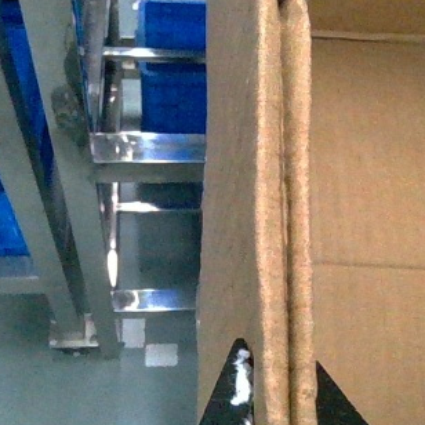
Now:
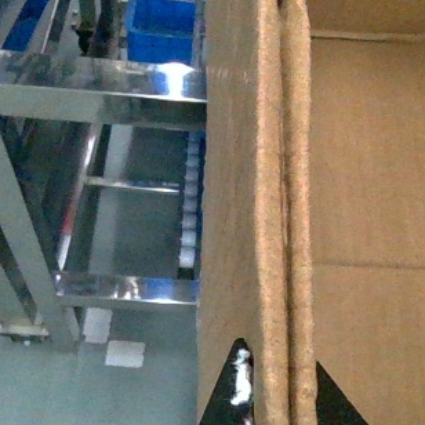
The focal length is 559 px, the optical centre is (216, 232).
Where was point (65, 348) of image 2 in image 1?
[111, 355]
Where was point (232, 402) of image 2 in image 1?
on the gripper
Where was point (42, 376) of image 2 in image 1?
[93, 382]
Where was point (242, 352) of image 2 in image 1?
on the gripper
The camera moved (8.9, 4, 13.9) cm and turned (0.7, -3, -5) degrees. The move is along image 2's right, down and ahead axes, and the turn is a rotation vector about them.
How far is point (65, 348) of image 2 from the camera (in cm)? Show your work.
In image 1: (111, 355)
Lens distortion: small
Without the rotation = (111, 355) rotated by (-0.7, 3, 5) degrees = (130, 353)
Parallax in x = 130 - 65 = 65 px
Pixels from centre = 130 - 216 = -86 px
Depth = (focal length · move right - pixels from centre · move ahead) / parallax = (559 · 8.9 - (-86) · 13.9) / 65 = (4975.1 - (-1195.4)) / 65 = 6170.5 / 65 = 94.9 cm
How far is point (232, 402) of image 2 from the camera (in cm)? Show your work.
In image 1: it moves with the camera, so can't triangulate
Depth by eye ≈ 7.5 cm
